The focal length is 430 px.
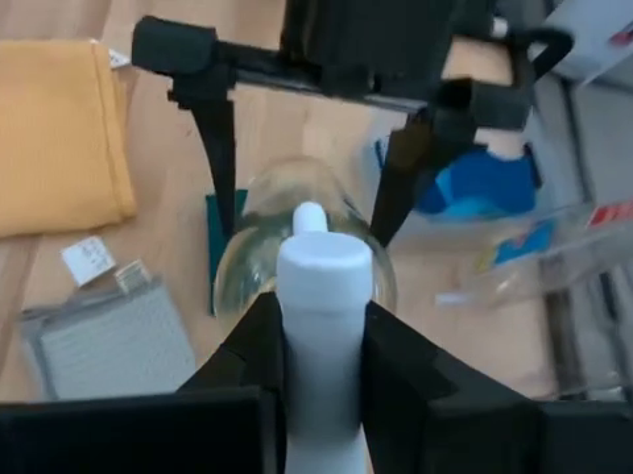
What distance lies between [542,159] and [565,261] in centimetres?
19.9

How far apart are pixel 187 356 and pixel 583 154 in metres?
2.011

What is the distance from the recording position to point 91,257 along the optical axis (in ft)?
1.192

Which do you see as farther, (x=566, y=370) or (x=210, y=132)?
(x=566, y=370)

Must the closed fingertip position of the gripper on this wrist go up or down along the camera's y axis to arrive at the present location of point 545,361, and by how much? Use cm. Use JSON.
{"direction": "down", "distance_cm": 11.3}

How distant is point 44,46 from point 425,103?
0.367m

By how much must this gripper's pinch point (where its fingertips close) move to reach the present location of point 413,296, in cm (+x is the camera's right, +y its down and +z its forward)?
(9.7, 4.3, 34.1)

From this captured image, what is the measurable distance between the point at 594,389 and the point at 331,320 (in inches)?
19.12

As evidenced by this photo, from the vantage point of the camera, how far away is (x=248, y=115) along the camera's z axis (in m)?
0.473

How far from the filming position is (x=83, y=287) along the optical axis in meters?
0.356

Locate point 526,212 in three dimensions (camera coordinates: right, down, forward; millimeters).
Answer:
(230, -27, 490)

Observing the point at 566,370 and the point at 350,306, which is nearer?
the point at 350,306

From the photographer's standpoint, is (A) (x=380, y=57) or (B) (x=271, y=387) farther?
(A) (x=380, y=57)

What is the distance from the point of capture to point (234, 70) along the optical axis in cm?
18.5

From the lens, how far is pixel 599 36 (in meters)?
1.939

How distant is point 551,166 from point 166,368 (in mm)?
505

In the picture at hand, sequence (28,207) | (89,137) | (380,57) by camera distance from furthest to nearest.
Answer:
(89,137)
(28,207)
(380,57)

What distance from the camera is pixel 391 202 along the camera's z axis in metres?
0.236

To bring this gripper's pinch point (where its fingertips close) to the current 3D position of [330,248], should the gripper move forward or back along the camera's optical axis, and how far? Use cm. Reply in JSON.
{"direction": "back", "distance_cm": 2.0}

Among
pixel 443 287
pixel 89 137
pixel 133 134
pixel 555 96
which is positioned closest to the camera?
pixel 89 137

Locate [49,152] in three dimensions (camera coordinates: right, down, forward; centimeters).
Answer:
(-23.7, -7.6, 36.0)

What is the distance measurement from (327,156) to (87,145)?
9.78 inches

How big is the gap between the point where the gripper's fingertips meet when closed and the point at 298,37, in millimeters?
126

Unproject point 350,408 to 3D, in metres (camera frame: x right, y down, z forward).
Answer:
(0.007, 0.035, 0.088)

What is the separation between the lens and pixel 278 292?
0.087 metres

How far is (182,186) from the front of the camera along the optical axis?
41.8cm

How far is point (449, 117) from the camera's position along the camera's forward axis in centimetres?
20.5
